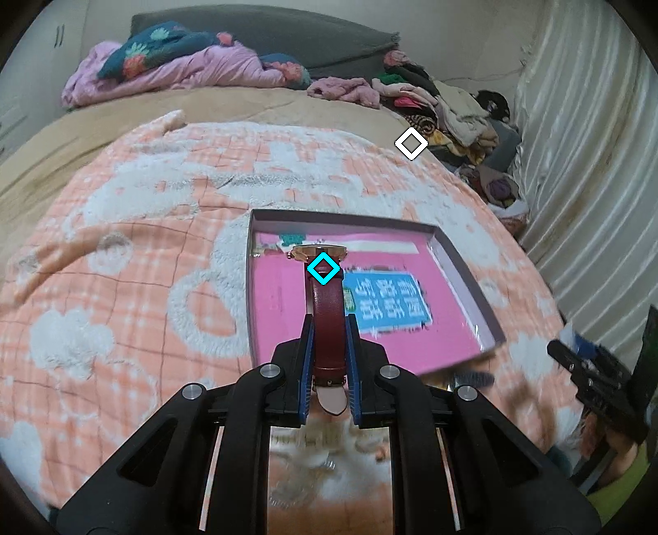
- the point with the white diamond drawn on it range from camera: 89.9 centimeters
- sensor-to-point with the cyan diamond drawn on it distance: 11.8 centimeters
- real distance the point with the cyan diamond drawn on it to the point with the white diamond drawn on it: 97.5 centimeters
